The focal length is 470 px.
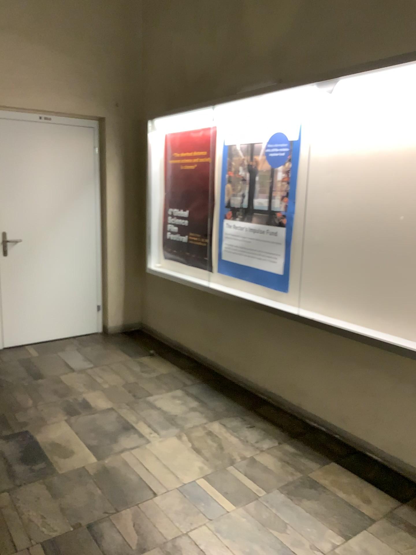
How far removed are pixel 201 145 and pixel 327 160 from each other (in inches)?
53.4

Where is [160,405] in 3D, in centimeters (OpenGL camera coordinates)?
(-34, -97, -336)

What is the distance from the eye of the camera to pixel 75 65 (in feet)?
14.2

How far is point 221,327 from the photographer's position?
3887 mm

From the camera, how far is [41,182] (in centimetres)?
441

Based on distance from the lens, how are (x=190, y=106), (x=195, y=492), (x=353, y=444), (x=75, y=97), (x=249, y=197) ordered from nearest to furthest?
1. (x=195, y=492)
2. (x=353, y=444)
3. (x=249, y=197)
4. (x=190, y=106)
5. (x=75, y=97)

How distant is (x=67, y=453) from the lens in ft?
9.00

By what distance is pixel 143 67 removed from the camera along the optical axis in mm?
4602

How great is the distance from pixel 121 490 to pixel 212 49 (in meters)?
3.20

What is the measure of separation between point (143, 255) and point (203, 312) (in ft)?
3.91

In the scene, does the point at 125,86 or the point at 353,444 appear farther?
the point at 125,86

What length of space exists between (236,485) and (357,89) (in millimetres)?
2236

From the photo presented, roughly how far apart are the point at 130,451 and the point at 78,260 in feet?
8.12

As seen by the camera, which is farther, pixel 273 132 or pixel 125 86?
pixel 125 86

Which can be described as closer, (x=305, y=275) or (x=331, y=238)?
(x=331, y=238)

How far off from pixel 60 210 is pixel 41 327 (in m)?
1.18

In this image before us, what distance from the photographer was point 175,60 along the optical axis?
163 inches

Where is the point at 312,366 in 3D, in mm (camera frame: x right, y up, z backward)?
(693, -627, -3076)

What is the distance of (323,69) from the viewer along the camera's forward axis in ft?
9.31

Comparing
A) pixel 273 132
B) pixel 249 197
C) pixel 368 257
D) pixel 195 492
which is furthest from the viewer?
pixel 249 197

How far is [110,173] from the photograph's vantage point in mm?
4746

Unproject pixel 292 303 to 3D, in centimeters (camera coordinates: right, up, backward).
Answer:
(57, -22, -313)

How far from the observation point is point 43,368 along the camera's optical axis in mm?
3979
